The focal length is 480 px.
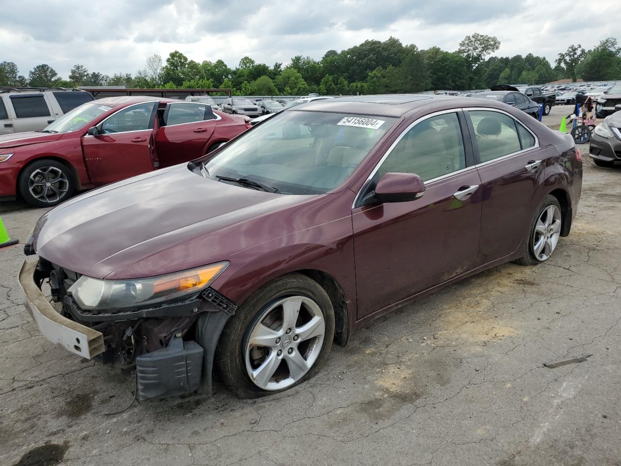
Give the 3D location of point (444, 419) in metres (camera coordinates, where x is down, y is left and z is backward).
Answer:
(0.99, -0.71, -2.57)

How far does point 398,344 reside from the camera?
131 inches

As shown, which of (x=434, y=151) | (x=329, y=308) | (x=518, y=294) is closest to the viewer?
(x=329, y=308)

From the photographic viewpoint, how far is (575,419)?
2557 mm

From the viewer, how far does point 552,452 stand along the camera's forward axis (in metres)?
2.33

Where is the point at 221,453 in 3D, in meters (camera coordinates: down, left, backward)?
(1.06, 0.43, -2.34)

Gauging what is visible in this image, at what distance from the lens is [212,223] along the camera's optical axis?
8.53 ft

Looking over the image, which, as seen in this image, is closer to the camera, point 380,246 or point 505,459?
point 505,459

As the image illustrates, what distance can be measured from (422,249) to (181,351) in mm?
1738

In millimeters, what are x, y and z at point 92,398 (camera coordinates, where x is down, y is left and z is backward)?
(947, 1247, -2775)

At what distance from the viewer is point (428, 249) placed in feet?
10.9

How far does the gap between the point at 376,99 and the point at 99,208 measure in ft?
7.40

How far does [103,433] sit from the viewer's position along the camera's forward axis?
2.49 m

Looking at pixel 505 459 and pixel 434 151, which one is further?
pixel 434 151

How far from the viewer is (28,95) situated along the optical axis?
9.91m

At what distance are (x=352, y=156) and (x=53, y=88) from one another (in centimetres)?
1017

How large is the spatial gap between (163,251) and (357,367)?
145 cm

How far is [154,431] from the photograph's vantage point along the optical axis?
250 centimetres

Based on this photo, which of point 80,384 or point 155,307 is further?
point 80,384

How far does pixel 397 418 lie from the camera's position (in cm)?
258

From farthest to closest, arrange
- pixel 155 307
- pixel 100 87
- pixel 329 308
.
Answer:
1. pixel 100 87
2. pixel 329 308
3. pixel 155 307

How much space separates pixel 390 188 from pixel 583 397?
1.60 meters

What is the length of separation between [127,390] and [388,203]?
6.29ft
